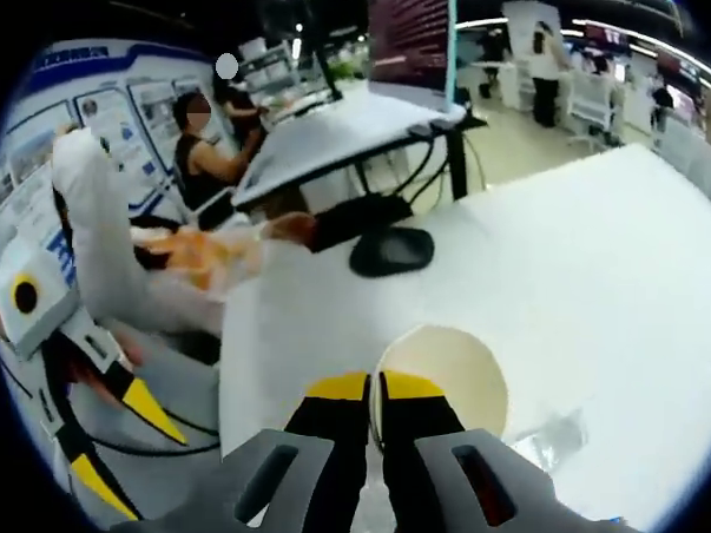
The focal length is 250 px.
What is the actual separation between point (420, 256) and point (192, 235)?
0.561 meters

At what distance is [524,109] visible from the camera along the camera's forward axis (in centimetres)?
235.7

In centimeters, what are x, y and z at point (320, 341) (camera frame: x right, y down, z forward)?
(-3.6, 7.6, 24.6)

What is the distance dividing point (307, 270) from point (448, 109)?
258 mm

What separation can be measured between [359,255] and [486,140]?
2.618 m

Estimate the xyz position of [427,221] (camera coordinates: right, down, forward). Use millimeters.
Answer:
(97, -62, 326)

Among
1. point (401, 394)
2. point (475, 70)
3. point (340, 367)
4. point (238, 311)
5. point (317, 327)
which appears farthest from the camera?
point (475, 70)

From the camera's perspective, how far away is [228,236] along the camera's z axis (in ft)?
2.008

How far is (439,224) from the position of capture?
0.315 m

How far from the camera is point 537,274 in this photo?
0.716 feet

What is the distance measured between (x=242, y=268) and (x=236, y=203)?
0.359 meters

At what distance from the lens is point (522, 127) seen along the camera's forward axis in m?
2.190

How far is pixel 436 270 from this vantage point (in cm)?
26.5

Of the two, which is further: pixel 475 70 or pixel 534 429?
pixel 475 70

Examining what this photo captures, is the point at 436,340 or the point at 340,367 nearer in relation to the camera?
the point at 436,340

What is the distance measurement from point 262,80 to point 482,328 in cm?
458.8

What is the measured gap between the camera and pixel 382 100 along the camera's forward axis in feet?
1.066

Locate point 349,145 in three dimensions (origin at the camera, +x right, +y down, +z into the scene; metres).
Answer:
(-0.007, -0.115, 0.218)

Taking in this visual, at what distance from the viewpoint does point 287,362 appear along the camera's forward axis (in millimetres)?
238

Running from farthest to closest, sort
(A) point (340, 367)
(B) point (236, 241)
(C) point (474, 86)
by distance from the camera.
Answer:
(C) point (474, 86), (B) point (236, 241), (A) point (340, 367)

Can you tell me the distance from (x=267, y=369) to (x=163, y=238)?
442mm

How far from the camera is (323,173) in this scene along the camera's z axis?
229 mm

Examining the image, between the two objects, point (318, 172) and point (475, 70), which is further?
point (475, 70)
